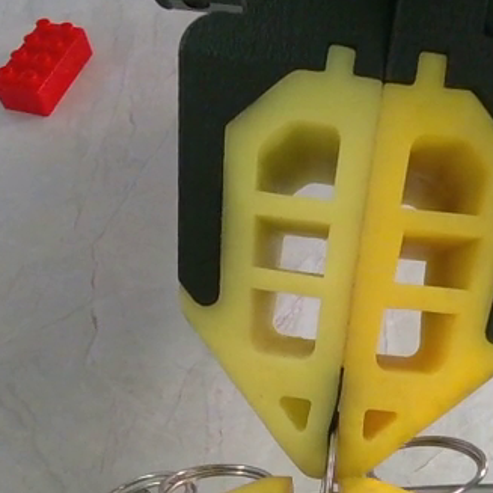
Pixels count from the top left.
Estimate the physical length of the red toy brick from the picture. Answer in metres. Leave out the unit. 0.066
